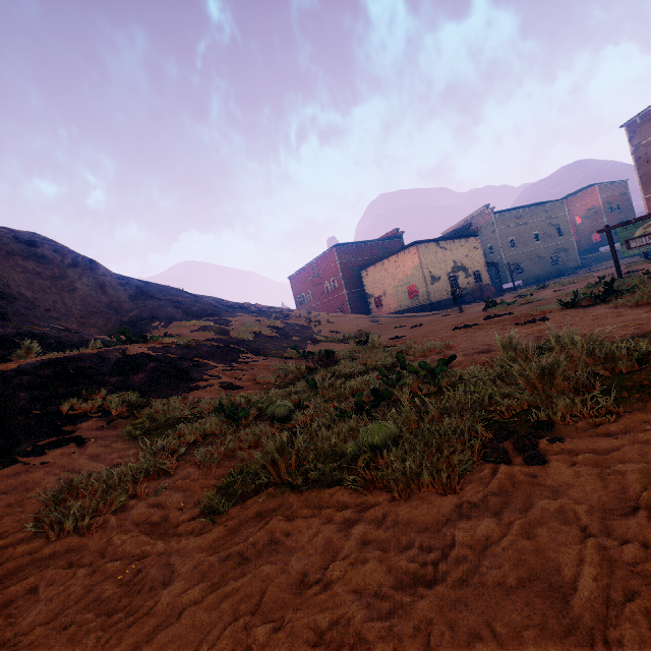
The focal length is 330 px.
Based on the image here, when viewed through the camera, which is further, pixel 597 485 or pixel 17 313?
pixel 17 313

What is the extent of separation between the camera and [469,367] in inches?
172

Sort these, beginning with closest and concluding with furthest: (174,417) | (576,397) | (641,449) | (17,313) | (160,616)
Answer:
(160,616) < (641,449) < (576,397) < (174,417) < (17,313)

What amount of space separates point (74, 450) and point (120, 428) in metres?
0.65

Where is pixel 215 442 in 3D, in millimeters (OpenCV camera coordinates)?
(-1281, 1364, 3779)

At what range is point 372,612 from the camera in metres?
1.20

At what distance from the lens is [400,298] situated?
120 feet

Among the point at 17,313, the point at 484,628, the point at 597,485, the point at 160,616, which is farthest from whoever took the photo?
the point at 17,313

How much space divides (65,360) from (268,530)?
225 inches

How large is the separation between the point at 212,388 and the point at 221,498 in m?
4.63

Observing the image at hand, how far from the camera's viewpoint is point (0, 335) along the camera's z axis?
7344 millimetres

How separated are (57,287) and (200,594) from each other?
1850 centimetres

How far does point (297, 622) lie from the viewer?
123 centimetres

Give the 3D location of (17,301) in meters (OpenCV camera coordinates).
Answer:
(-11.08, -0.86, 11.72)

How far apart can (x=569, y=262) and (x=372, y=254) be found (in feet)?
98.1

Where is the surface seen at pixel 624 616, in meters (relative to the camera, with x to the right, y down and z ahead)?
(0.89, 0.86, 0.97)

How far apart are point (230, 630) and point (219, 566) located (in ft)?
1.58

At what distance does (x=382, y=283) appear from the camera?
126 ft

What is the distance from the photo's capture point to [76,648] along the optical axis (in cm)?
137

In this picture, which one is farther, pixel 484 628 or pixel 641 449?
pixel 641 449

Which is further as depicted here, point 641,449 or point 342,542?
point 641,449

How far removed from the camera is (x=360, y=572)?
1396mm

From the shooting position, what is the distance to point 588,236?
57625mm
